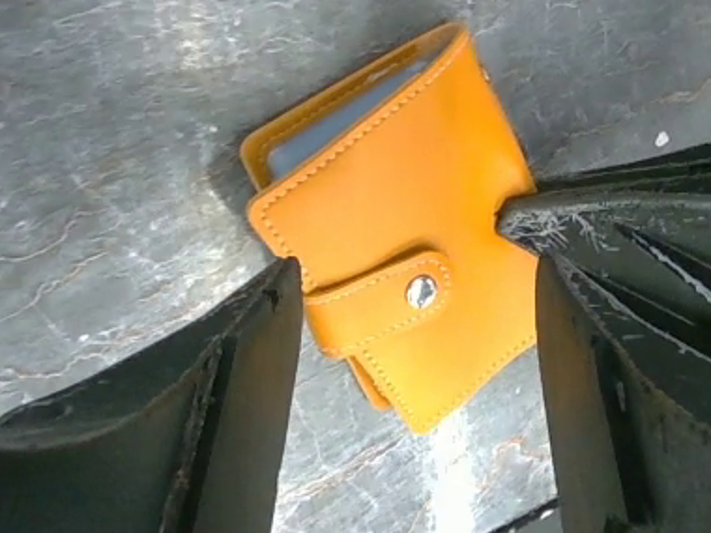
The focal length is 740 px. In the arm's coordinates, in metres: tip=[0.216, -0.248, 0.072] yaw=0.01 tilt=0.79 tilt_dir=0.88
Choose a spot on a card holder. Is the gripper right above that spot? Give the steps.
Card holder: pixel (421, 298)
Spot straight below the gripper: (317, 216)
Error right in the image ≈ 0.029 m
Error up in the image ≈ -0.029 m
Image right, in the arm's axes = (cos(yaw), sin(yaw)) = (cos(0.01), sin(0.01)) = (1.000, 0.010)
Image up, in the arm's axes = (-sin(yaw), cos(yaw)) = (-0.010, 1.000)
Move = error right · image right + error up · image up = 0.029 · (1.000, 0.010) + (-0.029) · (-0.010, 1.000) = (0.029, -0.029) m
New position = tip + move = (0.216, -0.248) + (0.029, -0.029) = (0.245, -0.277) m
Length of the move = √(0.029² + (-0.029)²) = 0.041 m
Lined up (within 0.02 m)? 0.041 ≥ 0.02, so no
